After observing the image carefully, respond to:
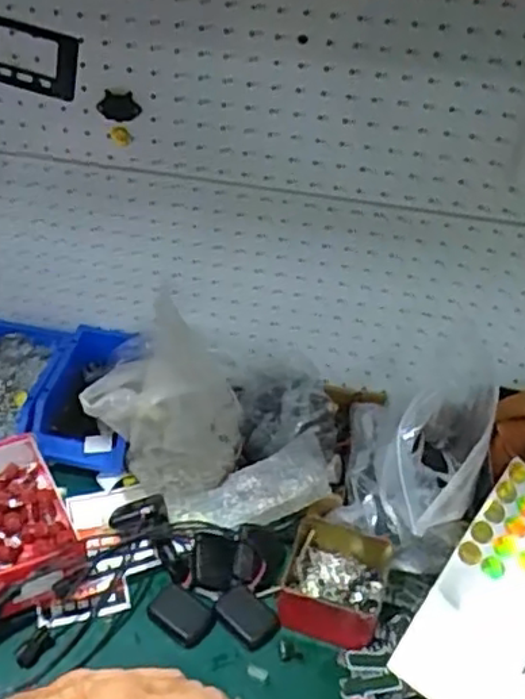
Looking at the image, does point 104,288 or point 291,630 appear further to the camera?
point 104,288

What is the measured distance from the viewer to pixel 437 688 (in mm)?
717

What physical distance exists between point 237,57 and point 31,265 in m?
0.386

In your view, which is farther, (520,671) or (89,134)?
(89,134)

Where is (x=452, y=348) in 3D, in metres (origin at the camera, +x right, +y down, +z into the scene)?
(0.228, -0.002, 0.929)

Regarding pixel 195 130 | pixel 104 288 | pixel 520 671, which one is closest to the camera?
pixel 520 671

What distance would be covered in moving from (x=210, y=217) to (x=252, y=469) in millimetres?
290

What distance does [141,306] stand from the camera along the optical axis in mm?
971

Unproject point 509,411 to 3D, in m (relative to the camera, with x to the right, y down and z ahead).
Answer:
(0.275, 0.069, 0.869)

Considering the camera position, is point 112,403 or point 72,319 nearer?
point 112,403

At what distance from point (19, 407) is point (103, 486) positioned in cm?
13.7

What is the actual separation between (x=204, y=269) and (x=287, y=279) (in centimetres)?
10.1

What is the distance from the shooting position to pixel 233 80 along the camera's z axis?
0.764m

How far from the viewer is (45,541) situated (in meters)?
0.797

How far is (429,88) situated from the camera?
74.0cm

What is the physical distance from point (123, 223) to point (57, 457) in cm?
28.4

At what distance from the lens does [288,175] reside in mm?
822

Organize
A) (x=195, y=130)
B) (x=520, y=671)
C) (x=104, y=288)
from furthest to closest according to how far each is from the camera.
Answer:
(x=104, y=288) > (x=195, y=130) > (x=520, y=671)

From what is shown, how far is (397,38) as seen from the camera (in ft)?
2.320

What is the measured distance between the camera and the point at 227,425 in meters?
0.874

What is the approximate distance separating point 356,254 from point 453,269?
11.0 centimetres

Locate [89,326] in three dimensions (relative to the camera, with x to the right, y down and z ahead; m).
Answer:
(-0.227, -0.030, 0.993)

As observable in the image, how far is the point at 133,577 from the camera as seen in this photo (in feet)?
2.643
